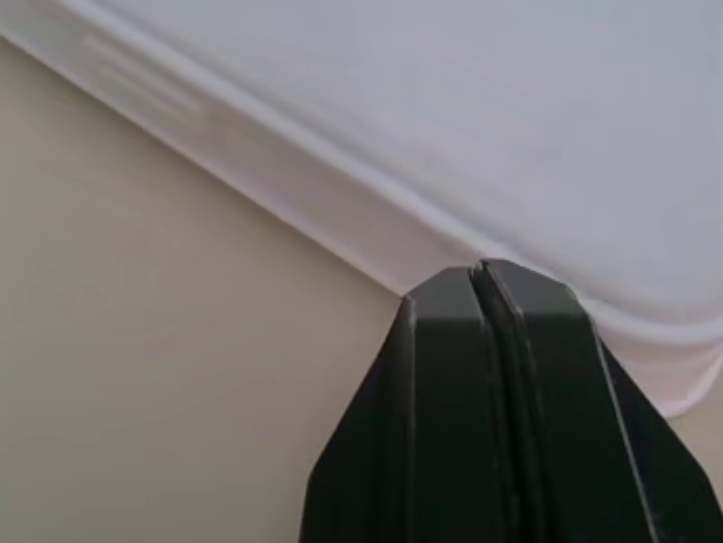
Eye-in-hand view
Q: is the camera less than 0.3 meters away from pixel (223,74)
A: yes
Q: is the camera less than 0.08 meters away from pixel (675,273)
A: no
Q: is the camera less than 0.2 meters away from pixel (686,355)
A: yes
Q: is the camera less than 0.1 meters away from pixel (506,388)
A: yes
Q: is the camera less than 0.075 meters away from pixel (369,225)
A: no
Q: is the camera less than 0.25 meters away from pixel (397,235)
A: yes
